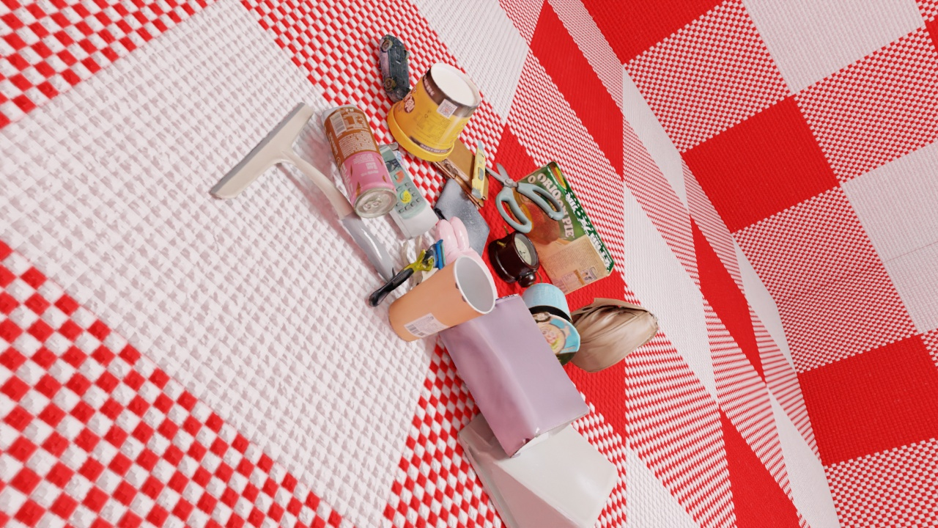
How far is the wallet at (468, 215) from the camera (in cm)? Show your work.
Edges: (448, 178), (481, 257)
Real size across the line of sight ≈ 14.0 cm
Size in pixels = √((481 − 448)² + (257 − 178)²) = 86 px
Focal length ≈ 670 px
Depth = focal length × real size / size in pixels = 670 × 14.0 / 86 = 109.1 cm
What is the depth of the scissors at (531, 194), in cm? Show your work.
Edges: (485, 168), (565, 213)
Real size across the line of sight ≈ 16.5 cm
Size in pixels = √((565 − 485)² + (213 − 168)²) = 92 px
Depth = focal length × real size / size in pixels = 670 × 16.5 / 92 = 120.2 cm
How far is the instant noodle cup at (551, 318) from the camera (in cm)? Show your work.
Edges: (532, 285), (573, 356)
Real size across the line of sight ≈ 13.5 cm
Size in pixels = √((573 − 532)² + (356 − 285)²) = 82 px
Depth = focal length × real size / size in pixels = 670 × 13.5 / 82 = 110.3 cm
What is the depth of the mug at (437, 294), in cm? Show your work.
Edges: (388, 318), (492, 278)
Real size across the line of sight ≈ 14.0 cm
Size in pixels = √((492 − 388)² + (318 − 278)²) = 111 px
Depth = focal length × real size / size in pixels = 670 × 14.0 / 111 = 84.5 cm
